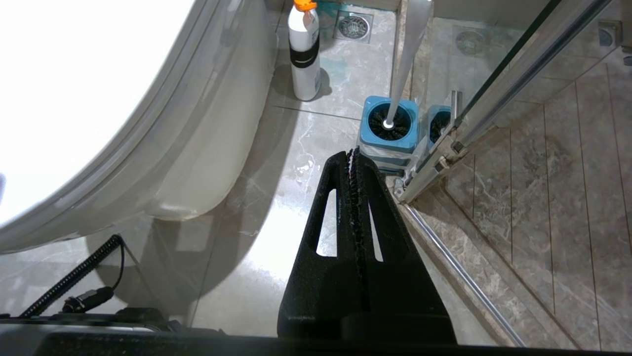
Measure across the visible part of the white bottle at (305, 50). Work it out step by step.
Real size ≈ 5.8 cm
Edge pixels: (290, 50), (318, 50)
Size in pixels = 318 - 290 = 28 px
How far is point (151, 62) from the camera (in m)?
0.322
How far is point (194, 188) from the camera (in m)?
0.587
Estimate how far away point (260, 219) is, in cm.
68.1
